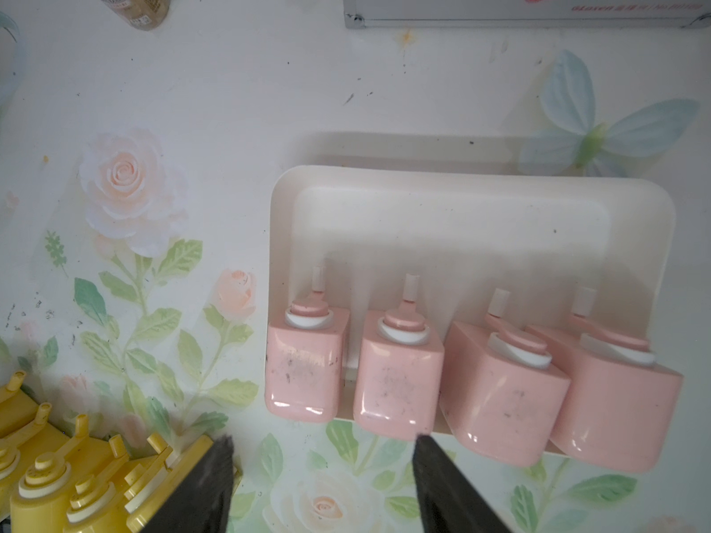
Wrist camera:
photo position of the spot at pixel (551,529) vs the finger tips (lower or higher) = lower
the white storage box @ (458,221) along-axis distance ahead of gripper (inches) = 7.2
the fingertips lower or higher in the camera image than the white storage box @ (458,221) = lower
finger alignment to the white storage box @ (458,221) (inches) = 4.4 to the right, 0.6 up
